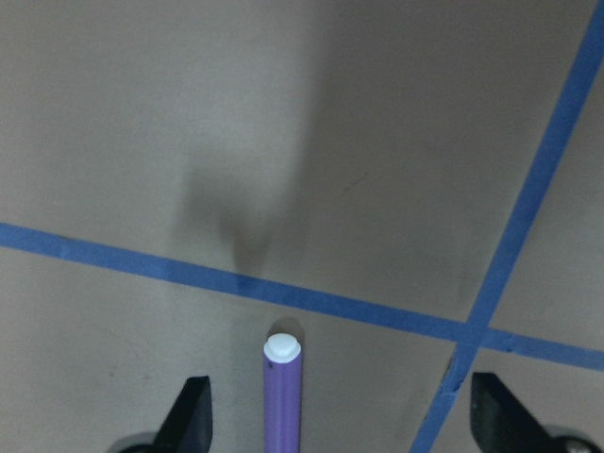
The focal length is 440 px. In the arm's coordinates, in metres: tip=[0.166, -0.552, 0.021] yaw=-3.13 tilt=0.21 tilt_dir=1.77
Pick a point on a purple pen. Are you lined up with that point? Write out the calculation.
Purple pen: pixel (281, 348)
Where the gripper would land: (330, 339)
Error right in the picture ≈ -0.021 m
Error up in the picture ≈ 0.003 m
Picture right, in the arm's axes = (cos(yaw), sin(yaw)) = (cos(-3.13), sin(-3.13)) = (-1.000, -0.012)
Picture up, in the arm's axes = (-sin(yaw), cos(yaw)) = (0.012, -1.000)
Move = error right × picture right + error up × picture up = -0.021 × (-1.000, -0.012) + 0.003 × (0.012, -1.000) = (0.021, -0.003) m
Target = tip + move = (0.166, -0.552) + (0.021, -0.003) = (0.187, -0.555) m
Distance to move = √(0.021² + (-0.003)²) = 0.021 m
Lined up (within 0.02 m)? 0.021 ≥ 0.02, so no
